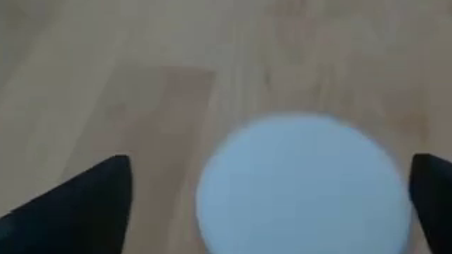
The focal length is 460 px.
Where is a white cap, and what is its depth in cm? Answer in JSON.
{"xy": [303, 208], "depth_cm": 9.2}
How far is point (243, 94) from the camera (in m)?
0.200
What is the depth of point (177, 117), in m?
0.193
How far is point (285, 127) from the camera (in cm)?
11.0
